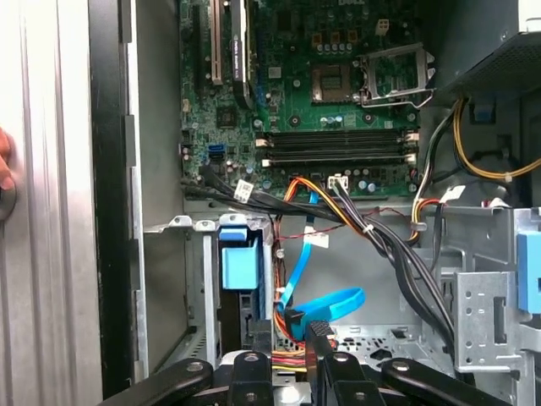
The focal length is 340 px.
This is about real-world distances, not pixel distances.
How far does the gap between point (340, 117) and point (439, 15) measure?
0.123 metres

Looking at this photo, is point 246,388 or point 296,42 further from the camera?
point 296,42

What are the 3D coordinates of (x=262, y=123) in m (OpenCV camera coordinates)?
(-0.006, -0.087, 0.350)

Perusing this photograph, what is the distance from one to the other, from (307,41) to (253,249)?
24.3cm

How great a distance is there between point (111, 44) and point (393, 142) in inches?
10.21

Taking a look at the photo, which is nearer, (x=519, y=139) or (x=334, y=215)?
(x=334, y=215)

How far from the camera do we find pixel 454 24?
273 mm

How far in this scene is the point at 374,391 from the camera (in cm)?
8.9

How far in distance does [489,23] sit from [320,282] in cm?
26.9

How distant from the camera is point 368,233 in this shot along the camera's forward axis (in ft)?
0.940

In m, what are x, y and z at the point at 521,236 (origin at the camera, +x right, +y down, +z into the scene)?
(0.148, 0.017, 0.194)

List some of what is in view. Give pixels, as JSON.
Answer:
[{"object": "blue cable", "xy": [325, 302]}]

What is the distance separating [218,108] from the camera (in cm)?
35.1

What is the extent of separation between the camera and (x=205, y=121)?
353mm

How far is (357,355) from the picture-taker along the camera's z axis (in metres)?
0.316

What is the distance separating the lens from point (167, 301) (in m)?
0.308

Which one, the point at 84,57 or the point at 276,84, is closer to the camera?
the point at 276,84

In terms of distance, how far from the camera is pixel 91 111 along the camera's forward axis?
0.199 metres
